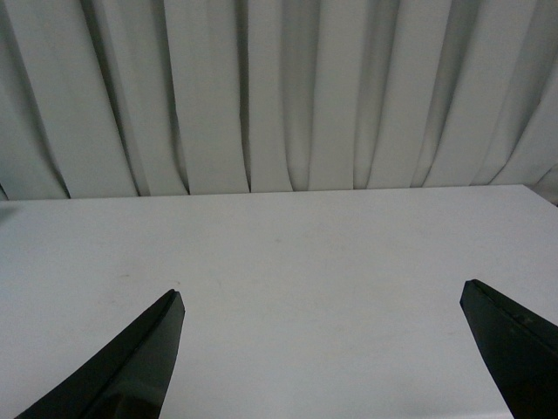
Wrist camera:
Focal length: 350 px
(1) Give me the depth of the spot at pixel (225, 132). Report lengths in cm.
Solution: The camera is 60.4 centimetres from the spot at pixel (225, 132).
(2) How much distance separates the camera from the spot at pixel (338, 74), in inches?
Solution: Maybe 21.9 inches.
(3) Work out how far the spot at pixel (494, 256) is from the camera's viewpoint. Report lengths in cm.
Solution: The camera is 54.7 centimetres from the spot at pixel (494, 256).
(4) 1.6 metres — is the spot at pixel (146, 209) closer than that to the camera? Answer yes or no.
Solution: Yes
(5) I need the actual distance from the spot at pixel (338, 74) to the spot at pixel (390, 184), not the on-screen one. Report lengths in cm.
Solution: Roughly 23.9 centimetres in a straight line.
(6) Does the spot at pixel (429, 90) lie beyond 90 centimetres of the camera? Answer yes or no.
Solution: No
